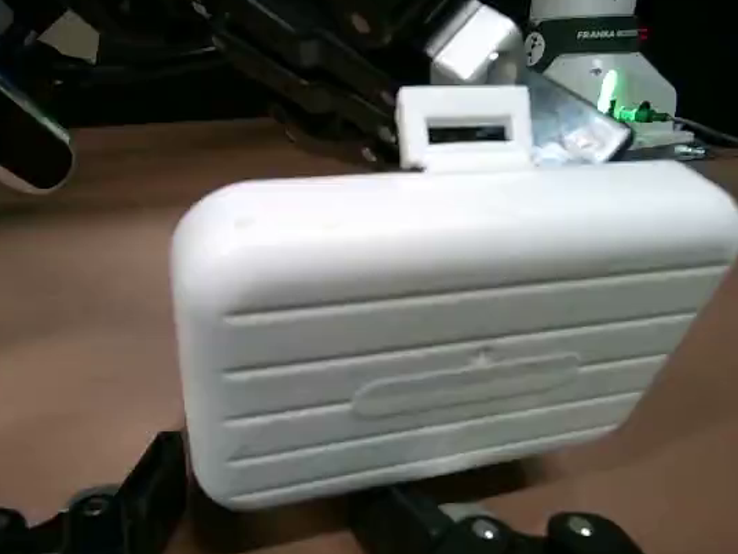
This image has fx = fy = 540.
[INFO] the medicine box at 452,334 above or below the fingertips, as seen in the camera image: above
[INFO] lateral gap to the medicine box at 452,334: 1.4 inches to the right
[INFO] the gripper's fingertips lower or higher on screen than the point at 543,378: lower
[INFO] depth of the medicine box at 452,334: 3.6 inches
